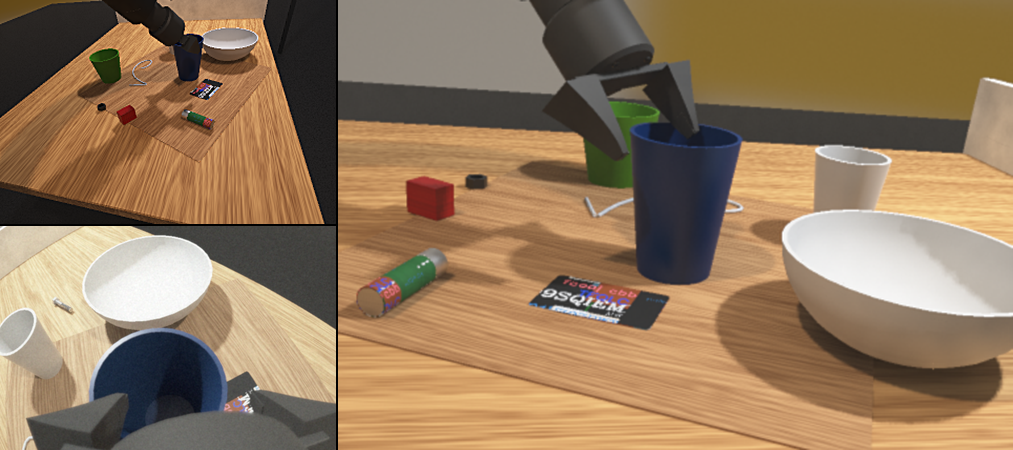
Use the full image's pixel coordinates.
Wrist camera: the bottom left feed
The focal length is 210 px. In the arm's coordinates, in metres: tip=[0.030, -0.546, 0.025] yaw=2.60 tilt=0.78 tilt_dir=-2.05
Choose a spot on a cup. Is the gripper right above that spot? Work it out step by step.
Cup: pixel (160, 377)
Going straight down, the gripper lands at: (189, 424)
Gap right in the image ≈ -0.025 m
Gap up in the image ≈ 0.038 m
Image right, in the arm's axes = (cos(yaw), sin(yaw)) = (cos(2.60), sin(2.60)) = (-0.857, 0.516)
Image up, in the arm's axes = (-sin(yaw), cos(yaw)) = (-0.516, -0.857)
Move = gap right × image right + gap up × image up = -0.025 × (-0.857, 0.516) + 0.038 × (-0.516, -0.857) = (0.002, -0.045) m
Goal = tip + move = (0.030, -0.546) + (0.002, -0.045) = (0.032, -0.591) m
Length of the move = √(0.002² + (-0.045)²) = 0.045 m
Lined up (within 0.02 m)? 0.045 ≥ 0.02, so no
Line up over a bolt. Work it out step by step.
Bolt: pixel (60, 304)
Going straight down, the gripper lands at: (189, 424)
Gap right in the image ≈ -0.202 m
Gap up in the image ≈ 0.173 m
Image right, in the arm's axes = (cos(yaw), sin(yaw)) = (cos(2.60), sin(2.60)) = (-0.857, 0.516)
Image up, in the arm's axes = (-sin(yaw), cos(yaw)) = (-0.516, -0.857)
Move = gap right × image right + gap up × image up = -0.202 × (-0.857, 0.516) + 0.173 × (-0.516, -0.857) = (0.084, -0.252) m
Goal = tip + move = (0.030, -0.546) + (0.084, -0.252) = (0.114, -0.798) m
Length of the move = √(0.084² + (-0.252)²) = 0.266 m
Lined up before moving (within 0.02 m)? 0.266 ≥ 0.02, so no
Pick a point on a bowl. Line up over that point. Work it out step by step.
Bowl: pixel (148, 282)
Going straight down, the gripper lands at: (189, 424)
Gap right in the image ≈ -0.056 m
Gap up in the image ≈ 0.214 m
Image right, in the arm's axes = (cos(yaw), sin(yaw)) = (cos(2.60), sin(2.60)) = (-0.857, 0.516)
Image up, in the arm's axes = (-sin(yaw), cos(yaw)) = (-0.516, -0.857)
Move = gap right × image right + gap up × image up = -0.056 × (-0.857, 0.516) + 0.214 × (-0.516, -0.857) = (-0.062, -0.212) m
Goal = tip + move = (0.030, -0.546) + (-0.062, -0.212) = (-0.032, -0.758) m
Length of the move = √((-0.062)² + (-0.212)²) = 0.221 m
Lined up before moving (within 0.02 m)? 0.221 ≥ 0.02, so no
